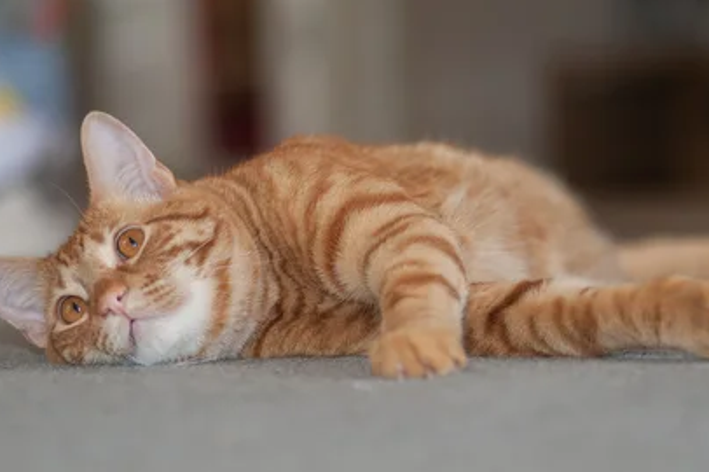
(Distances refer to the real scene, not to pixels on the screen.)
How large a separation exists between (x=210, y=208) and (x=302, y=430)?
731 mm

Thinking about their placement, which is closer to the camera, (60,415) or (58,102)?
(60,415)

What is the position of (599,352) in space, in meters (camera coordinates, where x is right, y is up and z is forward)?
(0.30, -0.14, 1.48)

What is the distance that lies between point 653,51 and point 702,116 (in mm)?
487

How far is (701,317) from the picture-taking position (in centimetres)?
136

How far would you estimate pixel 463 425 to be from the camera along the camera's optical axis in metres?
1.03

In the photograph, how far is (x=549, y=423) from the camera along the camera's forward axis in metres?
1.02

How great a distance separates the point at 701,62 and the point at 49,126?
3875mm

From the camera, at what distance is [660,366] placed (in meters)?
1.32

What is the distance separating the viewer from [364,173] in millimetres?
1723

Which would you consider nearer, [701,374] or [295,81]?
[701,374]

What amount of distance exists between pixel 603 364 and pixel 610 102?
657 centimetres

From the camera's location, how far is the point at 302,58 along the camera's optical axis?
679 cm

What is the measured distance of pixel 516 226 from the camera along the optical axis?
6.52 ft

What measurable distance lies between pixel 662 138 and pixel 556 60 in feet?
3.17

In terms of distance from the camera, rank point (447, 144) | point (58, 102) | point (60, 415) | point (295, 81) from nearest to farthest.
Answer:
point (60, 415) < point (447, 144) < point (58, 102) < point (295, 81)

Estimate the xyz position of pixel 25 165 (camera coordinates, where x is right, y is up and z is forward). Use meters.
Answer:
(-1.45, 0.31, 5.28)

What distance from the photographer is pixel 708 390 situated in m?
1.15

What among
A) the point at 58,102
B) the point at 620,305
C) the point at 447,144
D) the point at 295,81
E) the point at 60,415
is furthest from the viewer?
the point at 295,81

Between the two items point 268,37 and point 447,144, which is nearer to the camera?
point 447,144

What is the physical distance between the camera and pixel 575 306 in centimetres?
148

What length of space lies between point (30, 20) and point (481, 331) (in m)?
4.26

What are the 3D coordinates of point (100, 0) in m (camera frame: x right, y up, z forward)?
(-1.28, 1.19, 6.10)
